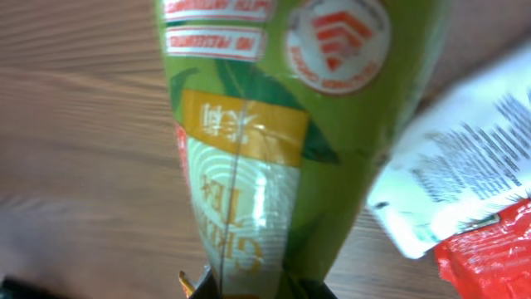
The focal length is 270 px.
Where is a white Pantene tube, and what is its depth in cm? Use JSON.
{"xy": [454, 178], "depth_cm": 14.2}
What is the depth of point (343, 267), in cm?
23.4
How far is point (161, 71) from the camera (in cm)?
21.1
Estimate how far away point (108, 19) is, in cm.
20.7
